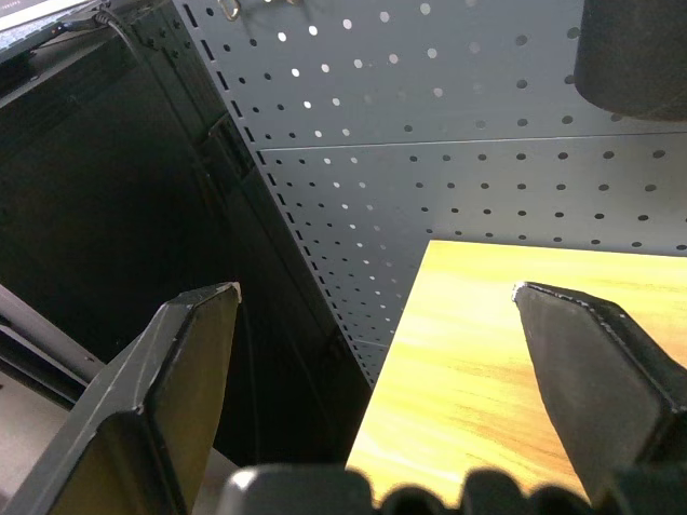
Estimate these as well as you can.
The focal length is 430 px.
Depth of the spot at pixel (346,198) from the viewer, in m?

0.441 m

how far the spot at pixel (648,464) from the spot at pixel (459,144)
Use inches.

11.5 in

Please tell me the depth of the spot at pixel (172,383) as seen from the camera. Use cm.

6.7 cm

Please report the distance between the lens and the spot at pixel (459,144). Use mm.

328 mm

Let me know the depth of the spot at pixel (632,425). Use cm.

6.6 cm

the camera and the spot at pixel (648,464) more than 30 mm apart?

Yep

